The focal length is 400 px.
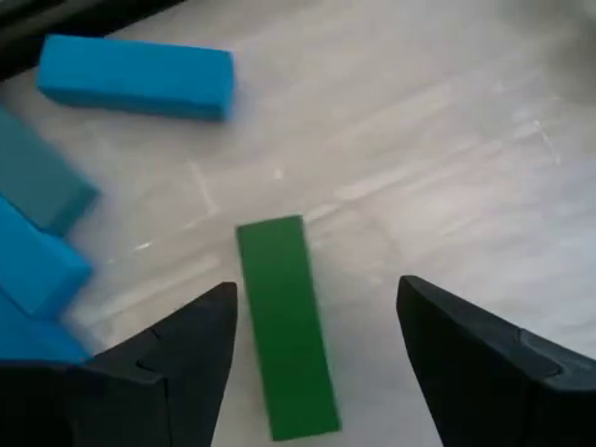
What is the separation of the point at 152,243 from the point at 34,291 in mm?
45

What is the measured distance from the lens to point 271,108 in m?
0.167

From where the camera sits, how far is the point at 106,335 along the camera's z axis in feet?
0.498

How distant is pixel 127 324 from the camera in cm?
15.3

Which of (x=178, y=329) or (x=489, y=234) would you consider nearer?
(x=178, y=329)

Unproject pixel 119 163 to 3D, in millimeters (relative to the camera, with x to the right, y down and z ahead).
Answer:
(-74, -25, 162)

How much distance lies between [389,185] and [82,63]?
0.129 meters

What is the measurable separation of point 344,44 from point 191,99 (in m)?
0.069

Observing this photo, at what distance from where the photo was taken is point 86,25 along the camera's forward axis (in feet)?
0.533

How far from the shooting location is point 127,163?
162mm

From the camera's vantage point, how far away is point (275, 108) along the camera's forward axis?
0.547ft

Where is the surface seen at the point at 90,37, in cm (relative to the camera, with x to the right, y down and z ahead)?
(-9.0, -8.1, 16.8)

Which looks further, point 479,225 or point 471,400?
point 479,225

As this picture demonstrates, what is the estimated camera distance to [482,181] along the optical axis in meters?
0.163

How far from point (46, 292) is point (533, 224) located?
0.184m

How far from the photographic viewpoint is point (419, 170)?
0.536 feet

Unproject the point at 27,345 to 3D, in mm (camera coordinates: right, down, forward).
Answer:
(-96, 44, 135)

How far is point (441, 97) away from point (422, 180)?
0.036 m

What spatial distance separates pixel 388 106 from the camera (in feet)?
0.549

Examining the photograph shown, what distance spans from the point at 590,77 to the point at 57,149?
22.1cm

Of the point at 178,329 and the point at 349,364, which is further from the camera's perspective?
the point at 349,364
